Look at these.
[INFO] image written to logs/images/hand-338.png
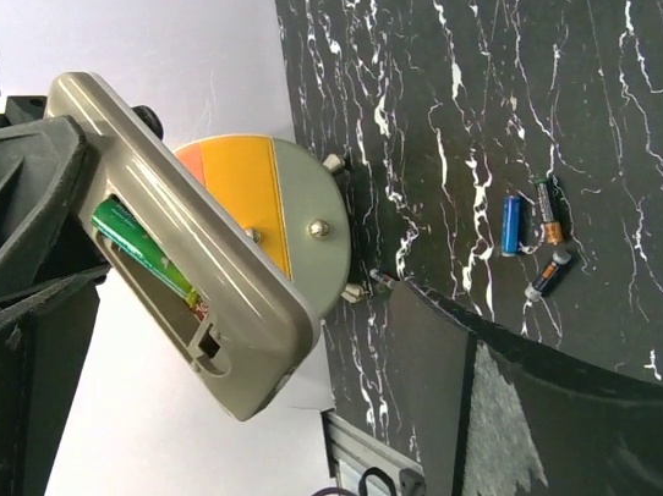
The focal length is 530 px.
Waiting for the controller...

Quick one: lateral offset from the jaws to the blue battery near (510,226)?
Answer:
right 0.180 metres
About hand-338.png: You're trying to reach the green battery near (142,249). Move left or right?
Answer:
left
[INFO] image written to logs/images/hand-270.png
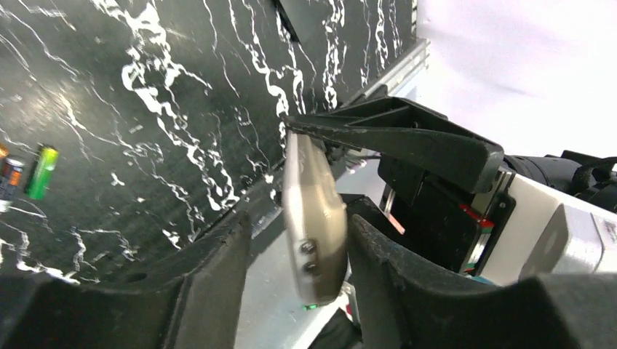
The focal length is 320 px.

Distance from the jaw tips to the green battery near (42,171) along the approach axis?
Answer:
0.079 metres
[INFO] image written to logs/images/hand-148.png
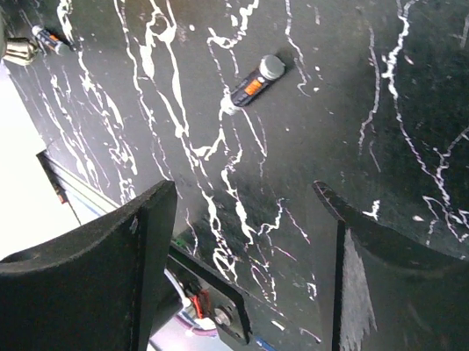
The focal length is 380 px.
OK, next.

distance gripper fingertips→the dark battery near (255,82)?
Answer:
0.047 metres
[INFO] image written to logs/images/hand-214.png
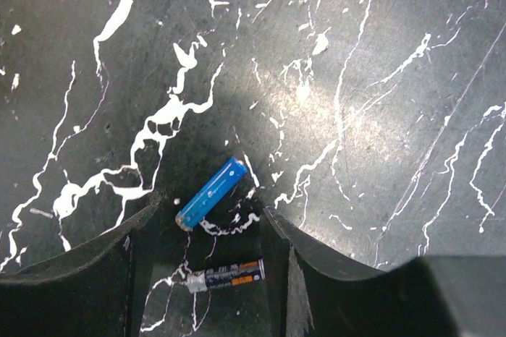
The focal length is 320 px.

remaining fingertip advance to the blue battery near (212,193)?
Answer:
0.007 metres
